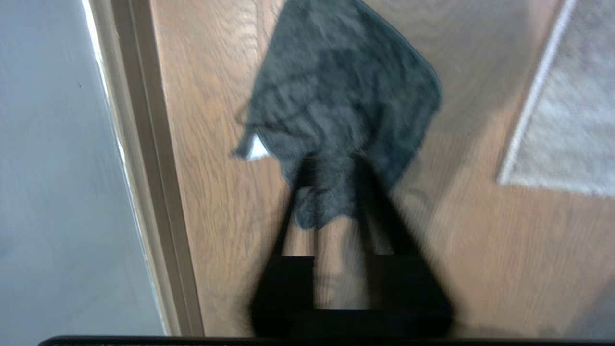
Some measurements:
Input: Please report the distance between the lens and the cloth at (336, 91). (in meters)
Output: About 0.342 m from the camera.
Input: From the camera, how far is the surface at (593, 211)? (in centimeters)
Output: Roughly 36.3 cm from the viewpoint.
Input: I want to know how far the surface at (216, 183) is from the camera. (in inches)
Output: Roughly 16.8 in from the viewpoint.
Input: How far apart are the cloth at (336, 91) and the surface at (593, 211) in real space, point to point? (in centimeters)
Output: About 33.1 cm.
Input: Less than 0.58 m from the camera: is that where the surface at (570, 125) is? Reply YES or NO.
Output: YES
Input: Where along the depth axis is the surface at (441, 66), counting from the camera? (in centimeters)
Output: The depth is 31.6 cm.
